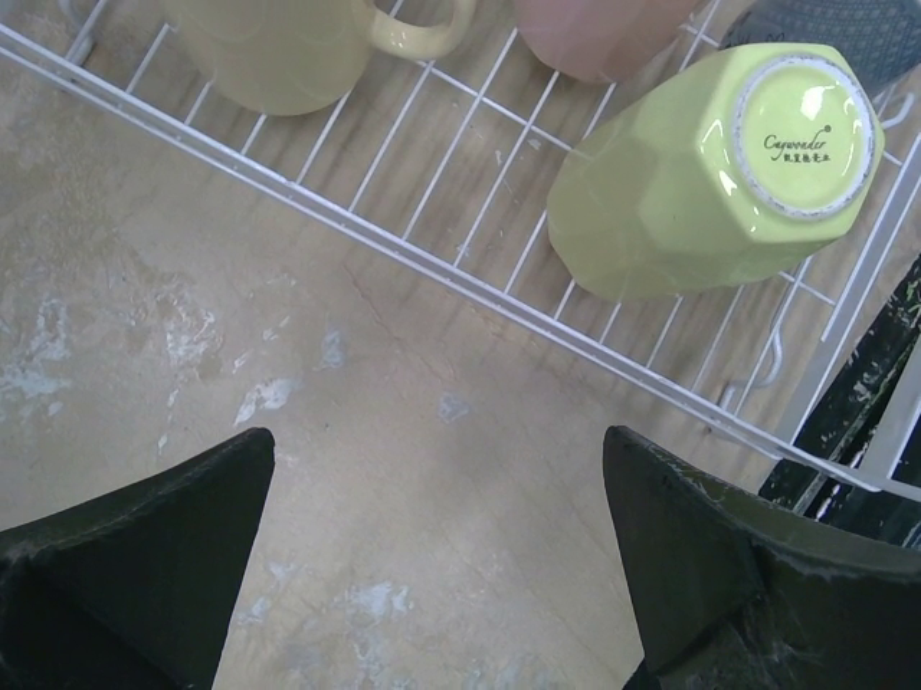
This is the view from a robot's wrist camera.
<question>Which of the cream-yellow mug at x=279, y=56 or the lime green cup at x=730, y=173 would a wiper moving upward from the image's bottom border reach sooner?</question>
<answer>the lime green cup</answer>
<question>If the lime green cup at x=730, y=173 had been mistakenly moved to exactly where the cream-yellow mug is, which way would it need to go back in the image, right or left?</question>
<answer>right</answer>
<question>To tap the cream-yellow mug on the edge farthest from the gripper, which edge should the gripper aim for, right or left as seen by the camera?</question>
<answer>left</answer>
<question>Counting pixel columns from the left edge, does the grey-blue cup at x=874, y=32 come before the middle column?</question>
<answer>no</answer>
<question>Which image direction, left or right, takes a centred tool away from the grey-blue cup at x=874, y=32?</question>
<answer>left</answer>
